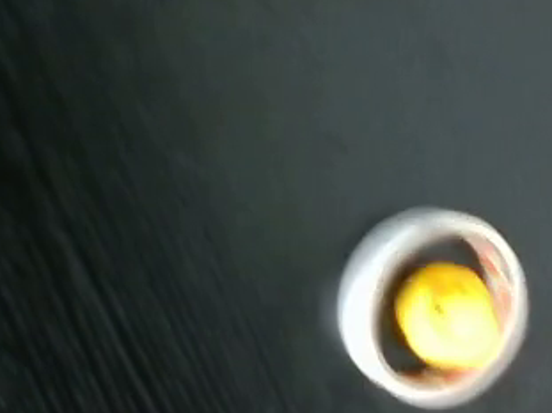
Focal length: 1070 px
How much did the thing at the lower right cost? I can't tell its cost from a photo.
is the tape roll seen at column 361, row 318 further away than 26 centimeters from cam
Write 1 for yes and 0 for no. 1
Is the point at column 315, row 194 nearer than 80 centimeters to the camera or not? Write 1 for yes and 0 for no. 1
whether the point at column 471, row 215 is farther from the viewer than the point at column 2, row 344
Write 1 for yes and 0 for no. 1
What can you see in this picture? A round yellow-orange object that looks like a citrus fruit sits inside a whitish ring on a dark, streaked surface.
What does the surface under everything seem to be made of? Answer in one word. Wood
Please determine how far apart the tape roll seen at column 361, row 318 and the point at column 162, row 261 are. 10.5 centimeters
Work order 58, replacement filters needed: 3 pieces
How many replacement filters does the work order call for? The work order calls for 3 pieces.
